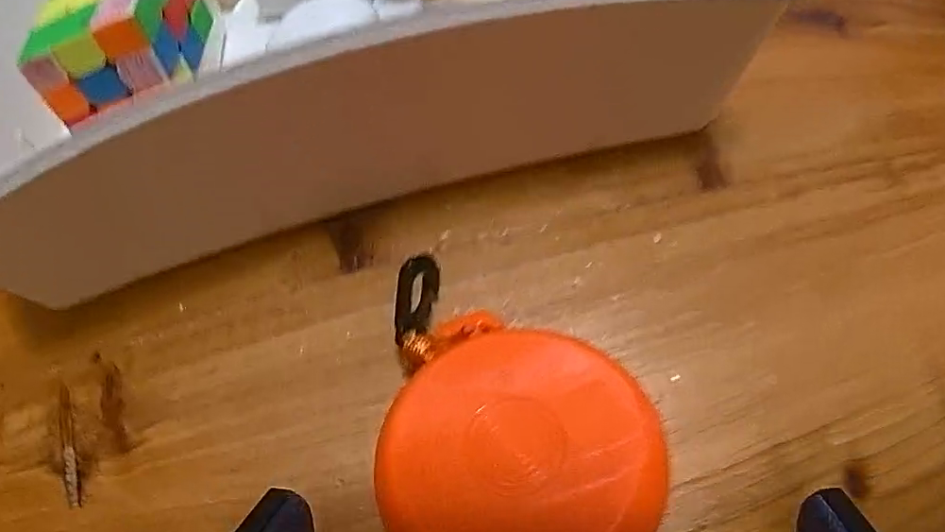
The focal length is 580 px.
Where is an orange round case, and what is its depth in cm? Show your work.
Location: (520, 458)
Edges: (376, 440), (669, 478)
Apparent size = √((669 − 376)² + (478 − 440)²) = 295 px
Physical size ≈ 7.1 cm
Distance = focal length × physical size / apparent size = 580 × 7.1 / 295 = 14.0 cm
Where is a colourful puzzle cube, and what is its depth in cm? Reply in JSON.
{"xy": [119, 24], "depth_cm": 12.4}
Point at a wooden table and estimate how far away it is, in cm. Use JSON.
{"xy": [832, 302], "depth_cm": 20.0}
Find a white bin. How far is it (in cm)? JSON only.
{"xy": [360, 151], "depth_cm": 15.8}
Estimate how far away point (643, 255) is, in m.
0.199
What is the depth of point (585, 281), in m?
0.194
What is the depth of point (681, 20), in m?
0.141
